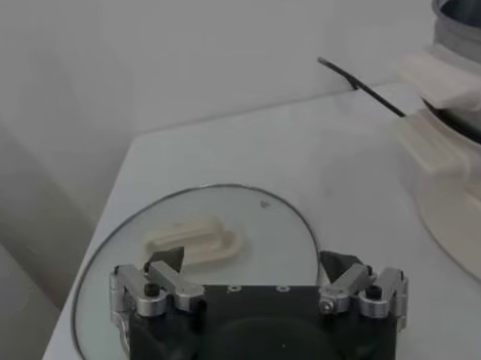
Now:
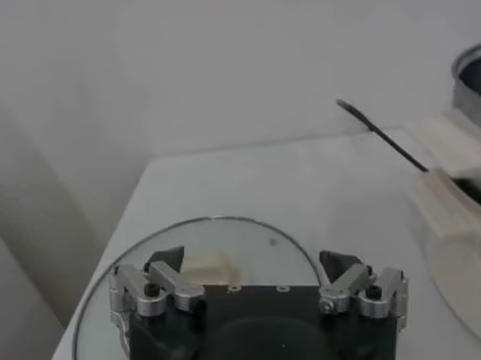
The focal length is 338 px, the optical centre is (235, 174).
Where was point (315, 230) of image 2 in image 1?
[306, 189]
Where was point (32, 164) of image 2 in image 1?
[11, 152]
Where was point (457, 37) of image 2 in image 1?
out of view
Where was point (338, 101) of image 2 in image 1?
[318, 59]
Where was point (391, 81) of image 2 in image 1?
[371, 35]
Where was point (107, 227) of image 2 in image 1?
[97, 211]
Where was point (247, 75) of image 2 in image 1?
[224, 40]
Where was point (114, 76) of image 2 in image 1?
[86, 52]
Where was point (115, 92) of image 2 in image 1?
[89, 69]
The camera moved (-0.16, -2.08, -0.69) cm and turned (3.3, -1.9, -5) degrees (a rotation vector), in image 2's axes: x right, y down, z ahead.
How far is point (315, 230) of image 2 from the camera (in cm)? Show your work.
In image 1: (306, 189)
Lens distortion: small
Without the rotation = (306, 189) rotated by (-3.3, 1.9, 5) degrees = (316, 215)
Disparity in y = 215 - 230 = -15 px
Pixels from centre = 215 - 174 = 41 px
Depth = (focal length * move down - pixels from centre * move ahead) / disparity = (338 * (-2.08) - 41 * (-0.69)) / (-15) = (-703.04 - (-28.29)) / (-15) = -674.75 / (-15) = 45.0 cm
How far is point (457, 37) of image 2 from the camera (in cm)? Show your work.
In image 1: out of view, so can't triangulate
Estimated depth ≈ 55.8 cm
